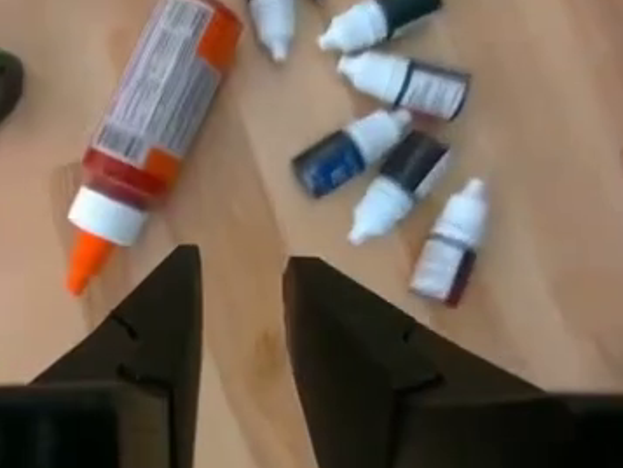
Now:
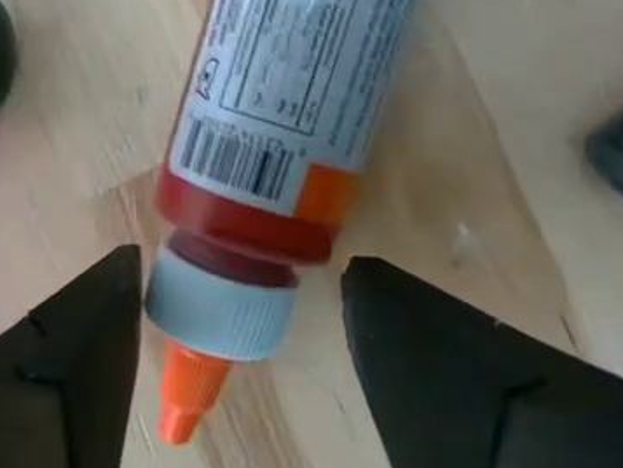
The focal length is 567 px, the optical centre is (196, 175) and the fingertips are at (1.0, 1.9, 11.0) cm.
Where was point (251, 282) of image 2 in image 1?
[122, 201]
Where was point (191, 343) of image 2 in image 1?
[89, 229]
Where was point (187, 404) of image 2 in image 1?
[84, 269]
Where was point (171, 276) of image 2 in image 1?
[86, 196]
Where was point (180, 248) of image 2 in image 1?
[91, 183]
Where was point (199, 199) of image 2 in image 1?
[102, 158]
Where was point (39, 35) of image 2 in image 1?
[37, 82]
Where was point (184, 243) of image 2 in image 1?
[93, 181]
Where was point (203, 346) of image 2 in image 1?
[95, 231]
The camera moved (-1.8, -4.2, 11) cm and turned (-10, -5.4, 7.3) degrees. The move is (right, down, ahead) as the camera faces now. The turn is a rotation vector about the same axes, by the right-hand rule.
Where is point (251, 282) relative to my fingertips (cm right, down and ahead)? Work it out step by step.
In image 1: (122, 201)
Lens distortion: small
Without the rotation = (122, 201) rotated by (10, 5.4, -7.3) degrees = (173, 108)
Shift in y = 108 - 282 = -174 px
Pixels from centre = 108 - 175 = -67 px
Depth = (focal length · move down - pixels from centre · move ahead) / shift = (567 · (-4.2) - (-67) · 11) / (-174) = (-2381.4 - (-737)) / (-174) = -1644.4 / (-174) = 9.5 cm
Right of the camera = (x - centre x) · depth / focal length = (251 - 196) · 9.5 / 567 = 0.9 cm
Down from the camera = (y - centre y) · depth / focal length = (282 - 175) · 9.5 / 567 = 1.8 cm
From the fingertips = (right, down, depth) - fingertips = (0.9, 1.8, 9.5) - (1.0, 1.9, 11.0) = (-0.1, -0.1, -1.5) cm
Between the fingers? yes
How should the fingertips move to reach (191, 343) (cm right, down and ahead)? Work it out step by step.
In image 1: (89, 229)
Lens distortion: small
Without the rotation = (89, 229) rotated by (10, 5.4, -7.3) degrees = (145, 140)
Shift in y = 140 - 343 = -203 px
Pixels from centre = 140 - 175 = -35 px
Depth = (focal length · move down - pixels from centre · move ahead) / shift = (567 · (-4.2) - (-35) · 11) / (-203) = (-2381.4 - (-385)) / (-203) = -1996.4 / (-203) = 9.8 cm
Right of the camera = (x - centre x) · depth / focal length = (191 - 196) · 9.8 / 567 = -0.1 cm
Down from the camera = (y - centre y) · depth / focal length = (343 - 175) · 9.8 / 567 = 2.9 cm
From the fingertips = (right, down, depth) - fingertips = (-0.1, 2.9, 9.8) - (1.0, 1.9, 11.0) = (-1.1, 1.0, -1.2) cm
Between the fingers? yes
